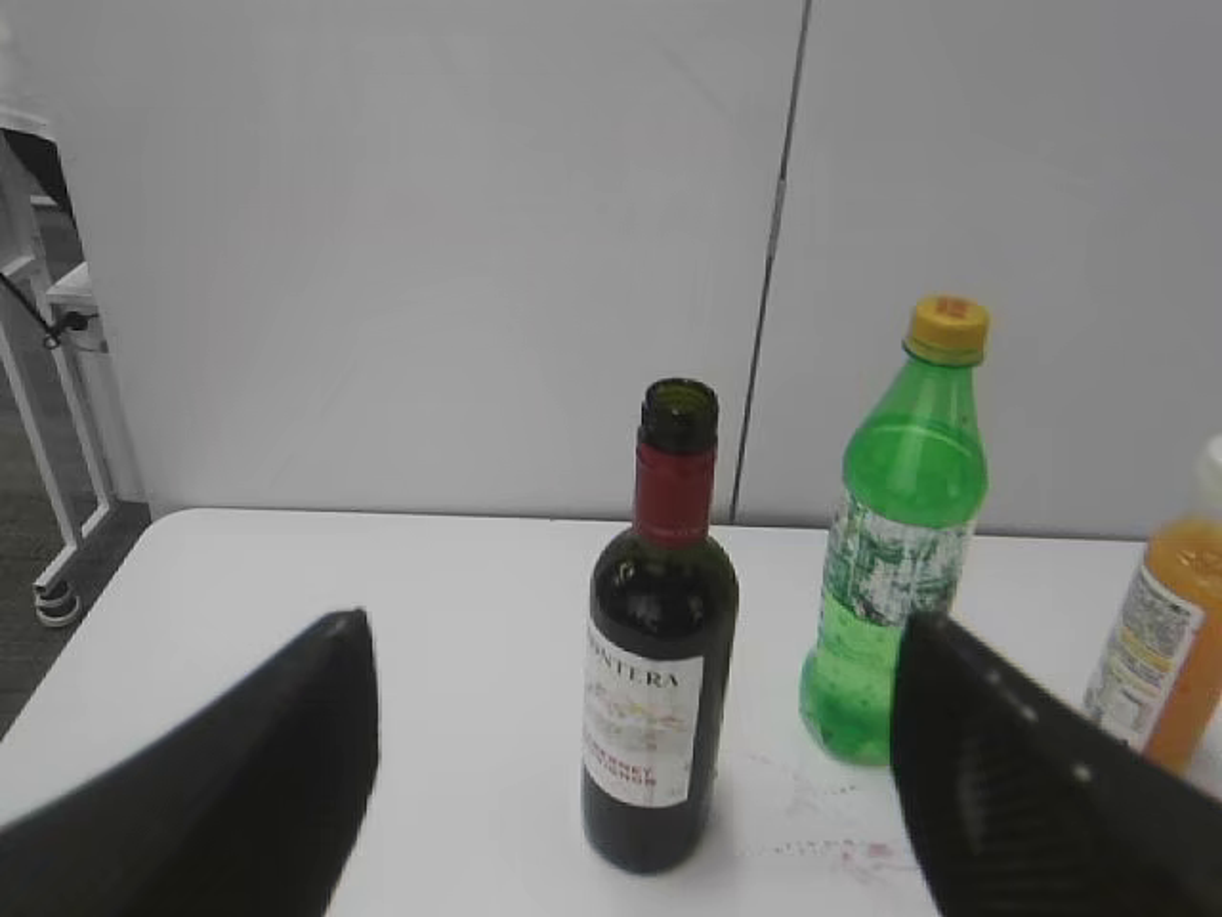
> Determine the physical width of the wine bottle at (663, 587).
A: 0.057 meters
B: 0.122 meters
A: 0.057 meters
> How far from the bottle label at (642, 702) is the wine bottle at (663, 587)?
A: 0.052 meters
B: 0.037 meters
A: 0.052 meters
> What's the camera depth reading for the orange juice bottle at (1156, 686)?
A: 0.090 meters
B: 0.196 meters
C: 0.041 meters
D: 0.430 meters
D: 0.430 meters
